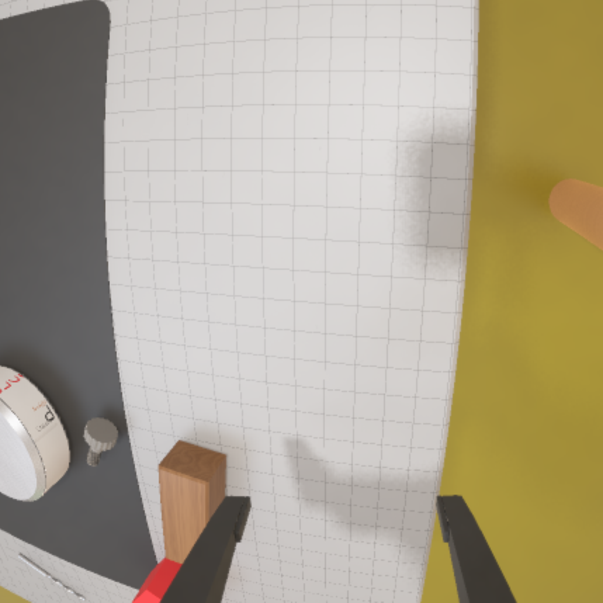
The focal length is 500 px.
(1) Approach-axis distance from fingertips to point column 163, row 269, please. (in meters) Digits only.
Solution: 0.075
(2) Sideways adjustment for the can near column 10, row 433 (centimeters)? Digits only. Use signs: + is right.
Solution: -19.1
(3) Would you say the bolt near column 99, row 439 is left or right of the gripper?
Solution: left
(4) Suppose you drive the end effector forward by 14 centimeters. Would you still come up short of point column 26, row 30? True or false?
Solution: false
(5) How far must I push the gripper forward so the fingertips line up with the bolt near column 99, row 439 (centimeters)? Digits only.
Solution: 6.9
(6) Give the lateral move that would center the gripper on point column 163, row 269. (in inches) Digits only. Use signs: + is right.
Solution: -3.4
